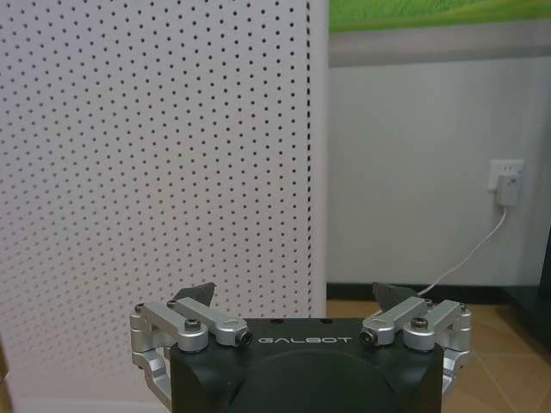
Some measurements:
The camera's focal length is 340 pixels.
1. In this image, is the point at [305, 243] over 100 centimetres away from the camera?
No
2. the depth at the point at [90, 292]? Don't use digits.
Fifty-five centimetres
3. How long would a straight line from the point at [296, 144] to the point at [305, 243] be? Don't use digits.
Fourteen centimetres
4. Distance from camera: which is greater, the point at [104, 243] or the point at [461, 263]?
The point at [461, 263]
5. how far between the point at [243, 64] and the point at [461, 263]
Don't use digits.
Ninety centimetres
